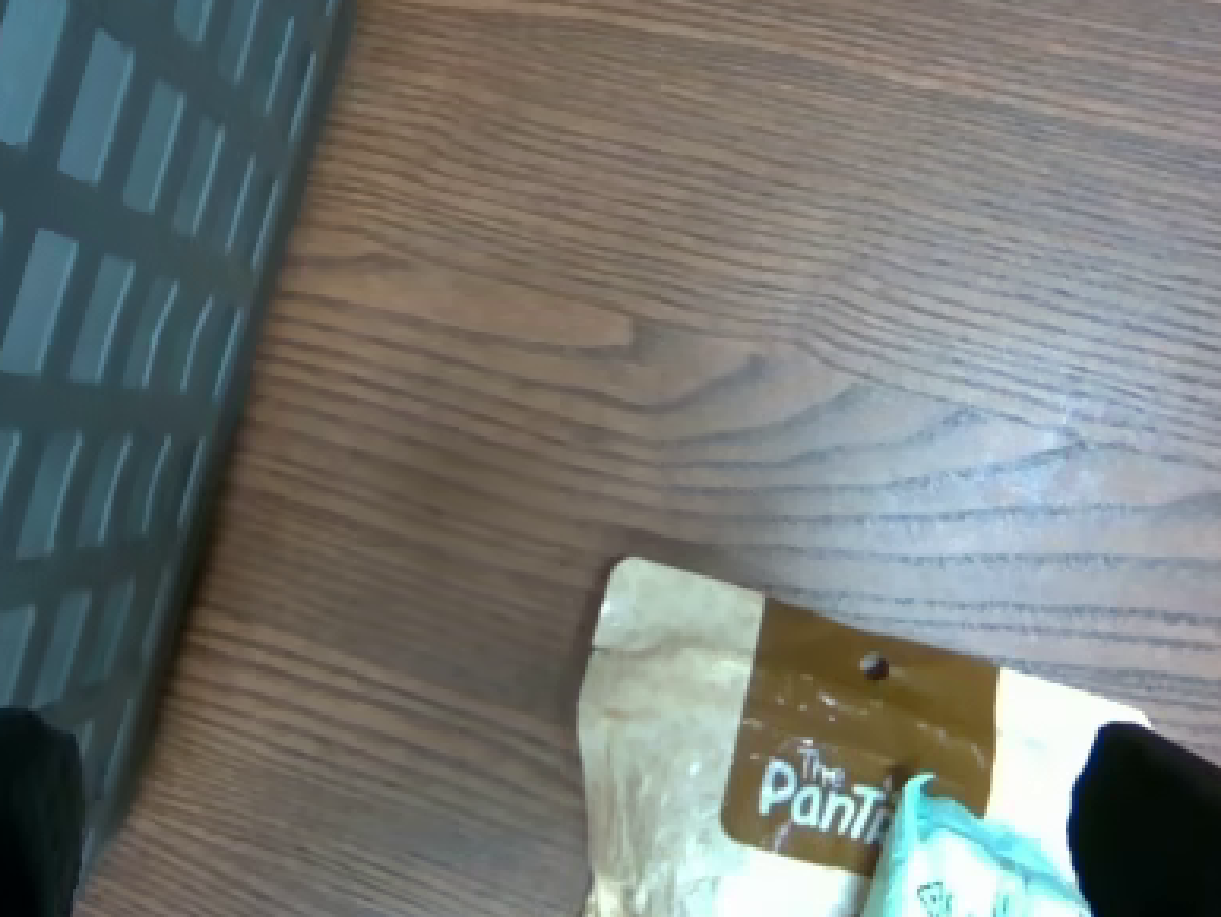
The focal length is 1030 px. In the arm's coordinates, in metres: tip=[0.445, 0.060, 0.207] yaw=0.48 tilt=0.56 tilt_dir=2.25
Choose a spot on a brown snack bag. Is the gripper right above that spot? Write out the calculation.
Brown snack bag: pixel (767, 713)
Where the gripper would land: (639, 596)
Error right in the image ≈ 0.034 m
Error up in the image ≈ -0.029 m
Image right, in the arm's axes = (cos(yaw), sin(yaw)) = (cos(0.48), sin(0.48)) = (0.887, 0.462)
Image up, in the arm's axes = (-sin(yaw), cos(yaw)) = (-0.462, 0.887)
Move = error right × image right + error up × image up = 0.034 × (0.887, 0.462) + (-0.029) × (-0.462, 0.887) = (0.044, -0.010) m
Target = tip + move = (0.445, 0.060) + (0.044, -0.010) = (0.489, 0.050) m
Distance to move = √(0.044² + (-0.010)²) = 0.045 m
Lined up (within 0.02 m)? 0.045 ≥ 0.02, so no
